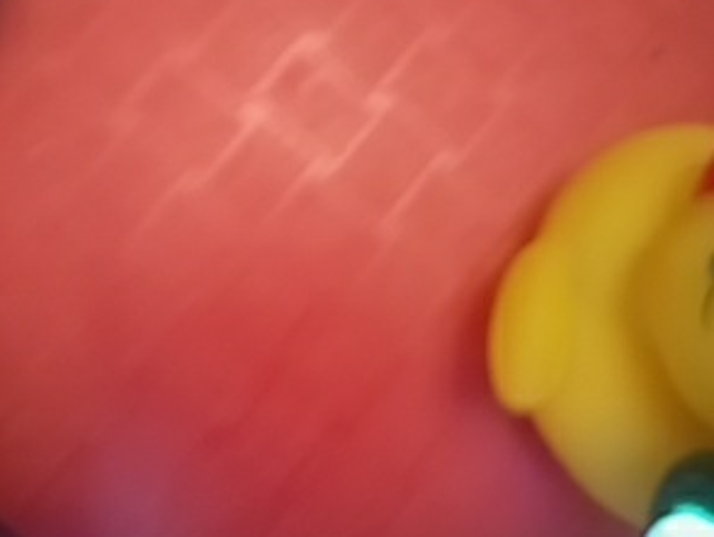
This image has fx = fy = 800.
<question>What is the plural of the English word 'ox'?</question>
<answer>Oxen</answer>
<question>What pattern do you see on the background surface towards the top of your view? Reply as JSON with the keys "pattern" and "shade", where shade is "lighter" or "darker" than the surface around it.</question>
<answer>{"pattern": "slanted, brick-like grid of lines", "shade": "lighter"}</answer>
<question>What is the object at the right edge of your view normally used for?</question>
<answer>Playing with at bath time</answer>
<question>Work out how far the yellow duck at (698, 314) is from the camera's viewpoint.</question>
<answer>74 mm</answer>
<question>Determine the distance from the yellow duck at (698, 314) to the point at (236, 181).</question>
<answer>50 mm</answer>
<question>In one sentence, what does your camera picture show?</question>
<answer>A blurry close view of a reddish surface with a yellow rubber duck partly in view at the right, and a dark tip with a pale green glow in the bottom right corner.</answer>
